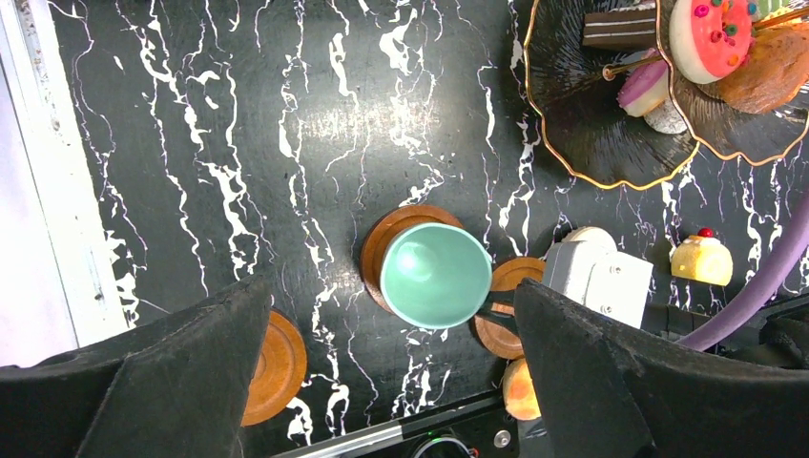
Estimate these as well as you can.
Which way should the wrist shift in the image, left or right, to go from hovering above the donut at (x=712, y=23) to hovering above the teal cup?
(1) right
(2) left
(2)

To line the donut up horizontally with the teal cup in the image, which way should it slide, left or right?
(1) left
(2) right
(1)

